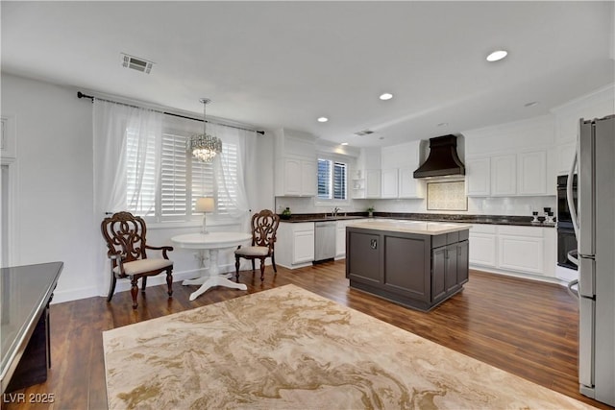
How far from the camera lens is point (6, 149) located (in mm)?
3014

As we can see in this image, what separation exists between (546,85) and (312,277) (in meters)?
4.04

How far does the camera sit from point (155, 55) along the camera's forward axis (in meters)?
2.59

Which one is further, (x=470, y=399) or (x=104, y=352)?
(x=104, y=352)

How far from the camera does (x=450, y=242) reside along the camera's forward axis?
11.2 ft

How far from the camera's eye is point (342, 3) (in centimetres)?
191

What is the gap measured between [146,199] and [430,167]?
5.30 m

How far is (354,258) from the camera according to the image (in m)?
3.85

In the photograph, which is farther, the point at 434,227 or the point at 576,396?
the point at 434,227

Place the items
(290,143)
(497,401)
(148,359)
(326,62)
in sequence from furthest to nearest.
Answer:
(290,143) → (326,62) → (148,359) → (497,401)

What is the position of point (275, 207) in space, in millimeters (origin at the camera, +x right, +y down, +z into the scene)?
(-646, 58, 5402)

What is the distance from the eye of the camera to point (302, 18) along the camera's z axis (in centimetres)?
208

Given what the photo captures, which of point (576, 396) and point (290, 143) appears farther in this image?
point (290, 143)

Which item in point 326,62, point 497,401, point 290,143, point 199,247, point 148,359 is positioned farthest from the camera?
point 290,143

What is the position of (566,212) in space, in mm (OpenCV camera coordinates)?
(3612, 107, 3758)

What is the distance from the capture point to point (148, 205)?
12.8 feet

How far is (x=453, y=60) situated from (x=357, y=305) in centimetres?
283

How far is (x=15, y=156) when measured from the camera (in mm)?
3068

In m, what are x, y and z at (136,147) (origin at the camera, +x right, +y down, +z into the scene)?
(-2.40, -0.81, 3.79)

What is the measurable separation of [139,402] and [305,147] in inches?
184

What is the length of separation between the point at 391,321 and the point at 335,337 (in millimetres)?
717

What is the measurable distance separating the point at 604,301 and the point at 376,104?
10.2ft

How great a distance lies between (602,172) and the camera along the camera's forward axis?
1.71m
